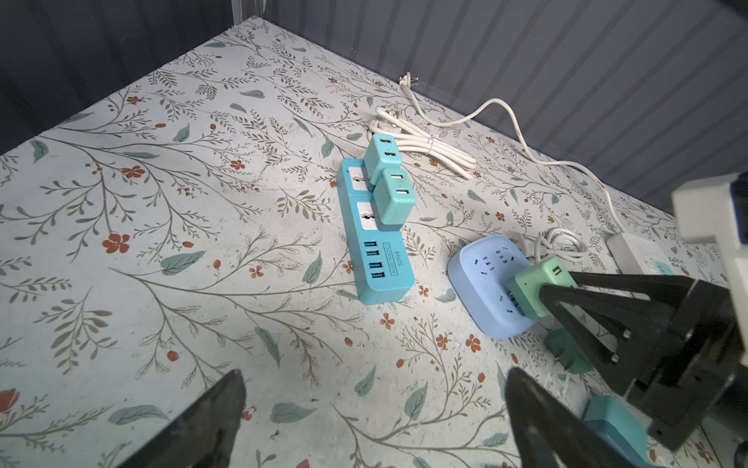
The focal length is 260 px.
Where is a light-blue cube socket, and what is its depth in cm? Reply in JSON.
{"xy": [383, 156], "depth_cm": 26.1}
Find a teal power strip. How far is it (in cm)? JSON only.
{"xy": [383, 272], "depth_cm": 24.4}
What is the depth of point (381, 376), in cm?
22.4
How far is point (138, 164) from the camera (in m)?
0.259
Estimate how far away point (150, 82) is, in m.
0.320
